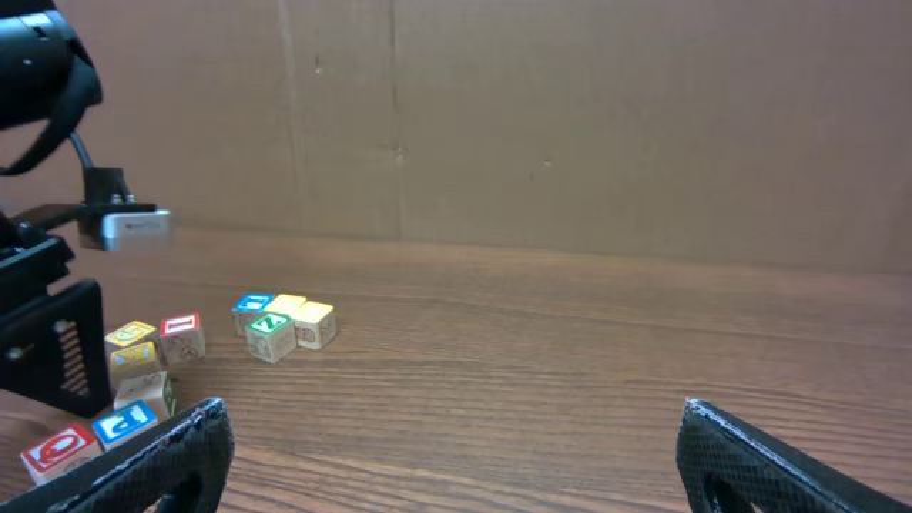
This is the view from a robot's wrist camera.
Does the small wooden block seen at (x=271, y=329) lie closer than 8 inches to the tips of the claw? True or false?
false
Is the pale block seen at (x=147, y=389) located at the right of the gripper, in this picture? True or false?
false
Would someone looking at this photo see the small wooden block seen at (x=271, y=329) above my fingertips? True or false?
true
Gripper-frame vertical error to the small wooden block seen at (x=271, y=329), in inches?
6.0 down
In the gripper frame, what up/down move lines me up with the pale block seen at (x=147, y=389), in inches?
6.1 down
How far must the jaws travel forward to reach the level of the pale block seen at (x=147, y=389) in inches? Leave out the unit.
7.4
